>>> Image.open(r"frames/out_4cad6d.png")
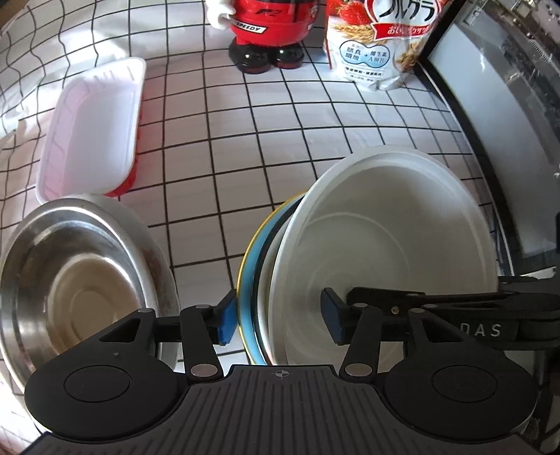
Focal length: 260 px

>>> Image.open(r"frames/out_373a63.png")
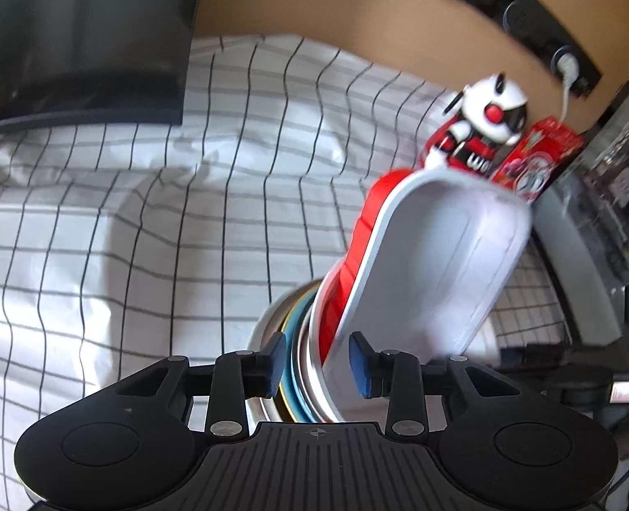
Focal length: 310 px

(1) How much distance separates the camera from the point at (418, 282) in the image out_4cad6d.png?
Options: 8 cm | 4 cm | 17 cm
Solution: 17 cm
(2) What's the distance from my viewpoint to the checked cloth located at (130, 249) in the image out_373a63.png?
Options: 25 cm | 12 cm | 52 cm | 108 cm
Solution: 25 cm
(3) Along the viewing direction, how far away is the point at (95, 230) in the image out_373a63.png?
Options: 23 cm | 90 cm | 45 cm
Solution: 23 cm
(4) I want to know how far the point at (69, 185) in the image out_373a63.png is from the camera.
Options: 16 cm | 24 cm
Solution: 24 cm
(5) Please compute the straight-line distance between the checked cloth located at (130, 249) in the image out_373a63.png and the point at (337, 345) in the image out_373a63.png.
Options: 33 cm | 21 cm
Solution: 21 cm
